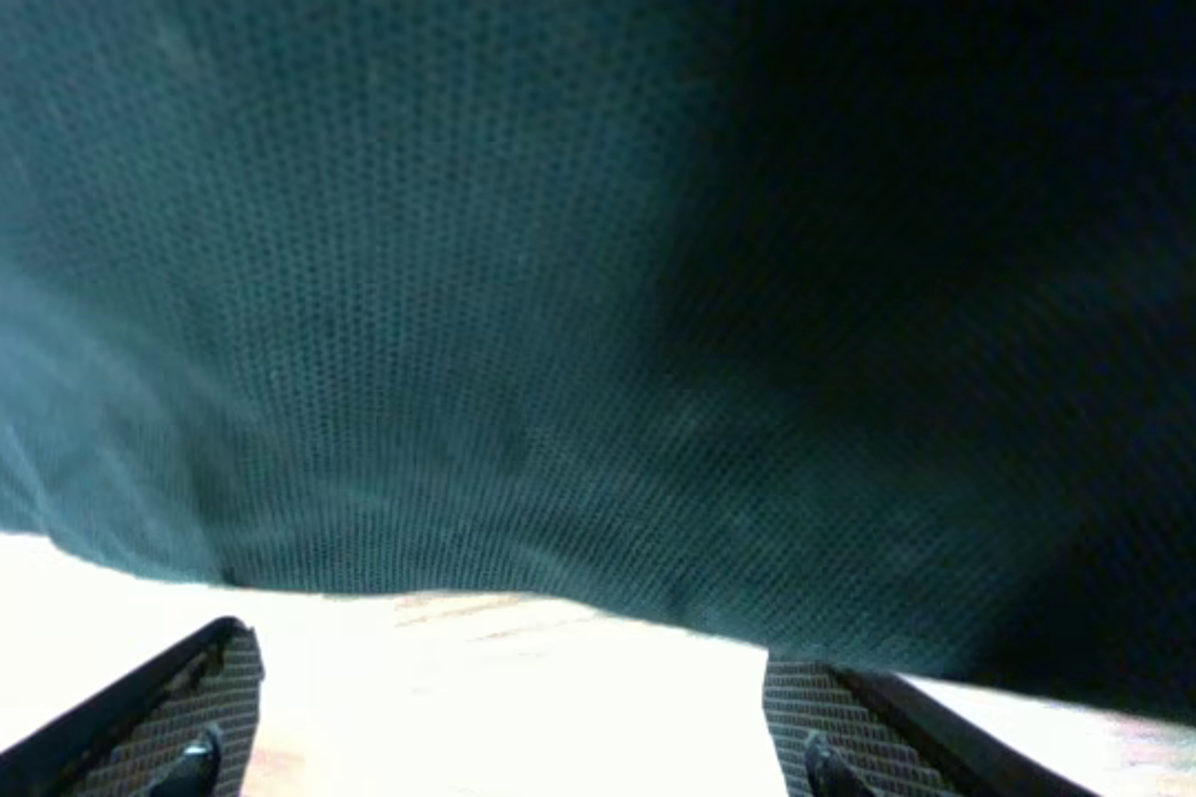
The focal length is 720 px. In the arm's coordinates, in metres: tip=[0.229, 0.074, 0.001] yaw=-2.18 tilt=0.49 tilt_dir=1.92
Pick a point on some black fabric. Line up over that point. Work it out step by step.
Black fabric: at (541, 288)
Where the gripper would land: (533, 588)
Gap right in the picture ~ -0.004 m
Gap up in the picture ~ 0.044 m
Picture right, in the arm's axes = (cos(yaw), sin(yaw)) = (cos(-2.18), sin(-2.18)) = (-0.572, -0.820)
Picture up, in the arm's axes = (-sin(yaw), cos(yaw)) = (0.820, -0.572)
Move = gap right * picture right + gap up * picture up = -0.004 * (-0.572, -0.820) + 0.044 * (0.820, -0.572) = (0.038, -0.022) m
Goal = tip + move = (0.229, 0.074) + (0.038, -0.022) = (0.267, 0.052) m
Length of the move = sqrt(0.038**2 + (-0.022)**2) = 0.044 m
Already lined up (within 0.02 m)? 0.044 >= 0.02, so no
